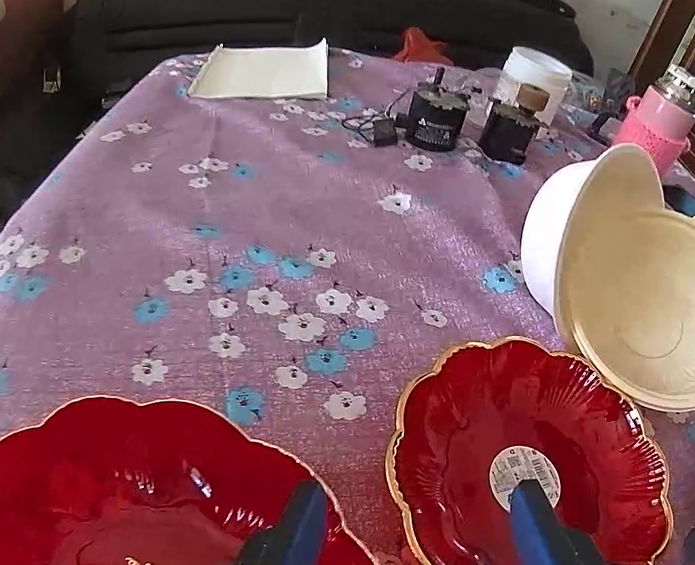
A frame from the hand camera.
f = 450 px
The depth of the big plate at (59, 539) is 0.154 metres.
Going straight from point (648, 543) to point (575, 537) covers 0.156 metres.
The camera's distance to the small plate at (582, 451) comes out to 0.222 metres.
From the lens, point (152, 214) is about 0.327 metres away.
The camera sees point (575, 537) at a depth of 0.075 metres.
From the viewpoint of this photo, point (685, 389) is 0.242 metres away.
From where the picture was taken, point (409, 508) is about 0.169 metres away.
